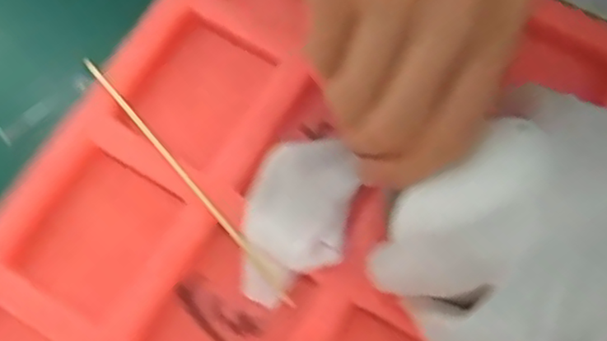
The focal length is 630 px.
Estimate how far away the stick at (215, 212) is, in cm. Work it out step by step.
Edge pixels: (87, 58), (294, 306)
Real span ≈ 14.5 cm
Span in the image = √((294 - 87)² + (306 - 58)²) = 323 px
Depth = focal length · real span / span in the image = 630 · 14.5 / 323 = 28.3 cm
